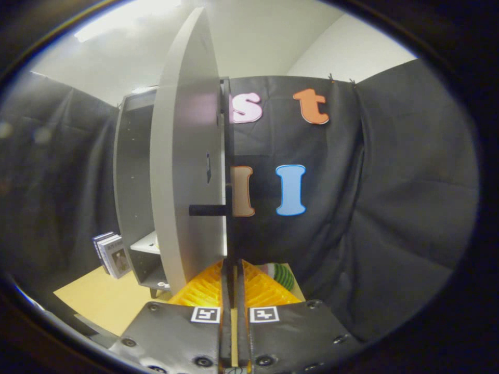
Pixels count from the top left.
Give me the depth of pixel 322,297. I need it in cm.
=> 99.0
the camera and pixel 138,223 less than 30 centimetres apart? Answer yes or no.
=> No
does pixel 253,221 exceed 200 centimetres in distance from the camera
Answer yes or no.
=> No
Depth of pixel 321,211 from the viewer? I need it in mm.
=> 910
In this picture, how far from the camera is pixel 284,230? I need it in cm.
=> 96.1
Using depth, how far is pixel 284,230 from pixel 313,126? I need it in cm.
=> 70.5
